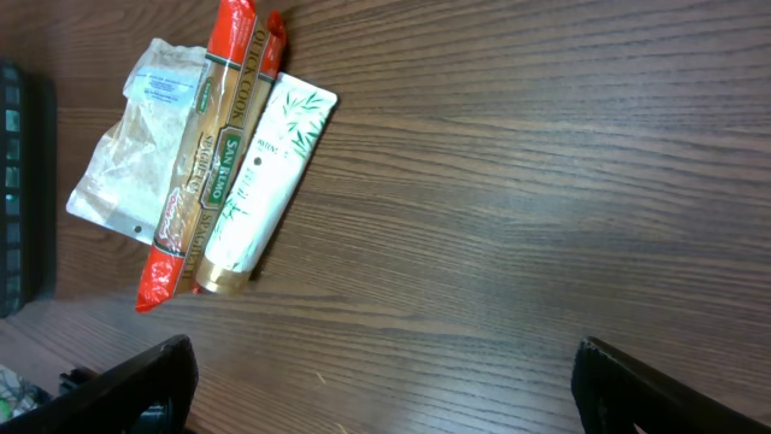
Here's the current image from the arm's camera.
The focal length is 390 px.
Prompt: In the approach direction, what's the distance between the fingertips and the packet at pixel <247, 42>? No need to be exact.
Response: Around 29 centimeters.

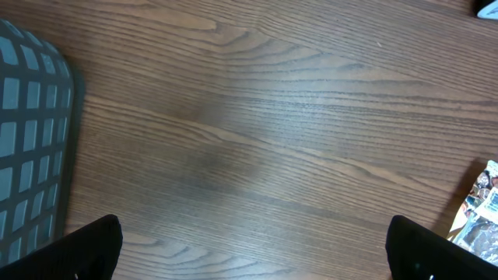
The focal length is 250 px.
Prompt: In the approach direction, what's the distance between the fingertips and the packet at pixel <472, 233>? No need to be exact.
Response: Around 18 centimeters.

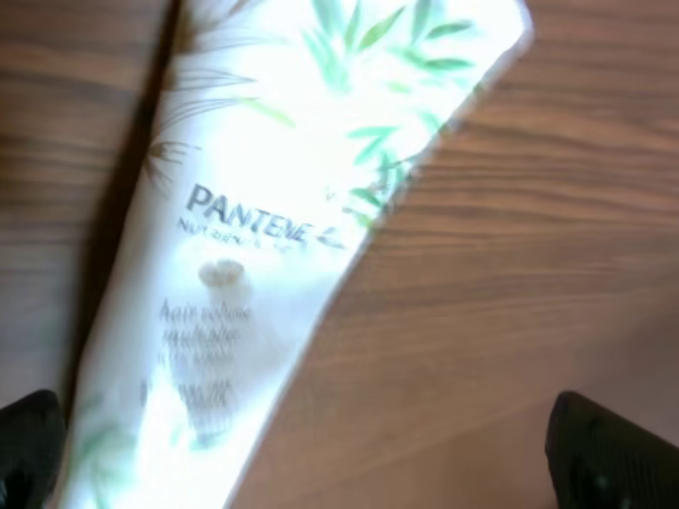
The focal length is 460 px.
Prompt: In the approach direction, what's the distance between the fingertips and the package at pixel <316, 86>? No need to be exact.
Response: Around 4 centimeters.

